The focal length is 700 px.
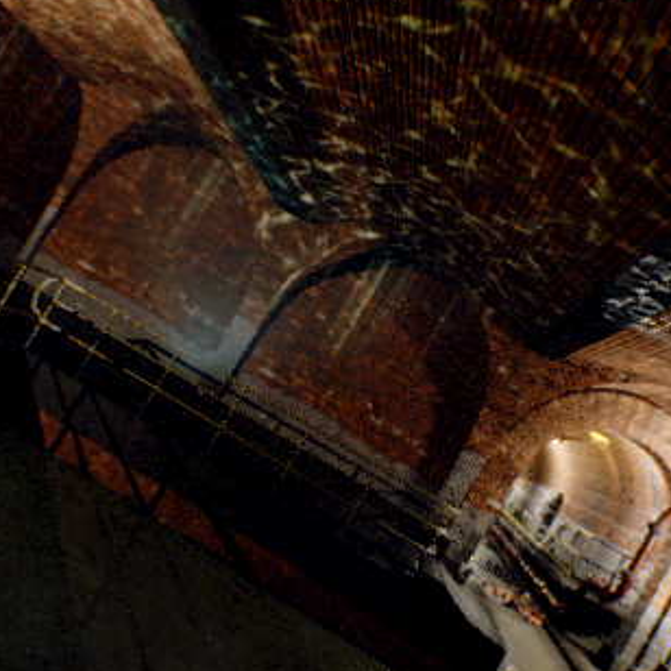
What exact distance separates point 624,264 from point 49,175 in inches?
443

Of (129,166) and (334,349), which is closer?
(334,349)

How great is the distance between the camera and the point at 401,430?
13108 millimetres

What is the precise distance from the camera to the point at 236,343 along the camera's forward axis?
531 inches

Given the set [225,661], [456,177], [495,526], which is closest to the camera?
[456,177]

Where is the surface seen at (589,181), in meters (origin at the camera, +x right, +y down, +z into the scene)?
(2.11, -1.26, 5.71)

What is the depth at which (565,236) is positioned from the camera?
703 cm

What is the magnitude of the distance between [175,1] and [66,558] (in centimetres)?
863

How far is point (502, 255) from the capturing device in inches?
363

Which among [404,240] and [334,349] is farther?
[334,349]

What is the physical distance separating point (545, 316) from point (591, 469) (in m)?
13.4

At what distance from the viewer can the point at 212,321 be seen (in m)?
13.8

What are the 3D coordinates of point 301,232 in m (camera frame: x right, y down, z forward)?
(-0.58, -1.87, 12.90)

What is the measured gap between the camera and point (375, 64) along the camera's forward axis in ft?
20.8

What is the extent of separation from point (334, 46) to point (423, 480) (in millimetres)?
8613

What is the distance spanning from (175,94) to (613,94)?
28.0ft

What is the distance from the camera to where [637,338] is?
8686 mm

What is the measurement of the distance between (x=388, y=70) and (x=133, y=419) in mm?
7250

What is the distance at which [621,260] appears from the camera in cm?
641

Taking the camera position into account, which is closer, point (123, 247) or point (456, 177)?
point (456, 177)

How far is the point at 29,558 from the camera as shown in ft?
37.1

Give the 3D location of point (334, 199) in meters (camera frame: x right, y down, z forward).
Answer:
(0.02, -2.13, 11.13)

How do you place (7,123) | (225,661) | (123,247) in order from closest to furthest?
(225,661) → (7,123) → (123,247)
